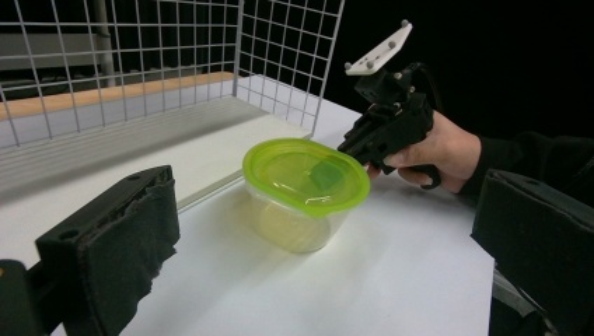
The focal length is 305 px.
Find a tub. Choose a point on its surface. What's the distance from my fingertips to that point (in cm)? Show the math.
Where the fingertips would meet: at (323, 188), depth ≈ 11.4 cm
Tub: at (306, 182), depth ≈ 28.3 cm
Forward = object depth − fingertip depth = 28.3 − 11.4 = 16.9 cm
Right of the fingertips ≈ -0.1 cm
Down from the fingertips ≈ 0.6 cm
Distance = √(forward² + right² + down²) = √(16.9² + (-0.1)² + 0.6²) = 16.9 cm
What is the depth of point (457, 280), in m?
0.263
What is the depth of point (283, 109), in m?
0.508
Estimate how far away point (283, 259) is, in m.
0.247
